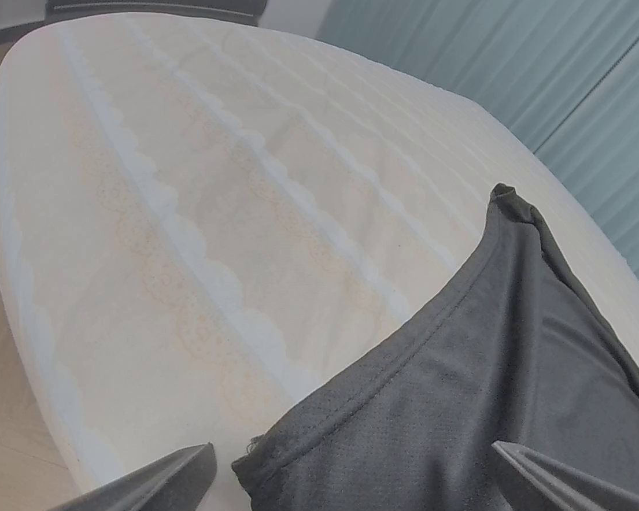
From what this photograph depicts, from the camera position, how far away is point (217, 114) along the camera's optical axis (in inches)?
8.34

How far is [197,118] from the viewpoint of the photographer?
19.9cm

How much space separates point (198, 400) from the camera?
3.71 inches

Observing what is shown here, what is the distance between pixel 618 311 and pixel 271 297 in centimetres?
57.9

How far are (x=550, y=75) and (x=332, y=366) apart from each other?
1.711 m

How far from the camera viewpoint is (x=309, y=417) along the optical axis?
0.312ft

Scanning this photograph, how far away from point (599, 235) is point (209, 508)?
45.69 inches

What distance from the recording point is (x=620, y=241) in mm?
1032

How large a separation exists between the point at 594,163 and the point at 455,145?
4.153 feet

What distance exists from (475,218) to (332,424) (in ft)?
0.833

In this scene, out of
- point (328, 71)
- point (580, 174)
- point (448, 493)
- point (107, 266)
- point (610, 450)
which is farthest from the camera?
point (580, 174)

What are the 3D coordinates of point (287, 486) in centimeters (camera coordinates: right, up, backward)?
(-1.2, -7.2, -7.8)

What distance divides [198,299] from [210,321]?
0.037 feet

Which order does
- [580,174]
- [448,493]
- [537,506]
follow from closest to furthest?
[537,506]
[448,493]
[580,174]

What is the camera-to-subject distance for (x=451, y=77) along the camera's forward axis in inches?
56.80

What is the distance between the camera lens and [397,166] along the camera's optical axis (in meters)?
0.270

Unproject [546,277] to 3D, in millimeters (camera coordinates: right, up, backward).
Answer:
(236, -15, -261)

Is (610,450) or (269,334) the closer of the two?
(269,334)

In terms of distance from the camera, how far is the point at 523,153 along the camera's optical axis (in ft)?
2.765

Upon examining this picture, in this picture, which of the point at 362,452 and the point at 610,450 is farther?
the point at 610,450

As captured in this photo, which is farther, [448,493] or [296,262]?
[296,262]

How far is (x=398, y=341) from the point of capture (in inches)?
5.37

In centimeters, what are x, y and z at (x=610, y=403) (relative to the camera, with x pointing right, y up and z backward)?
(27.0, -12.8, -17.7)
